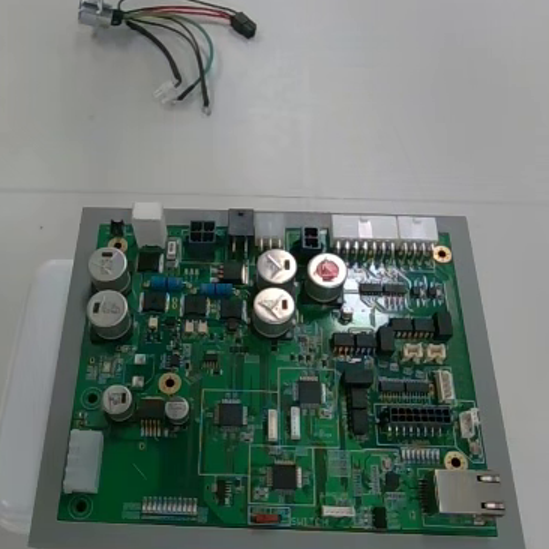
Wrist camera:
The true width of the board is 0.17 m.
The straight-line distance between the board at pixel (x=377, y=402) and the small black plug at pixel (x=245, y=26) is 0.44 m.
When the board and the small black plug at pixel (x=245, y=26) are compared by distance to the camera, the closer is the board.
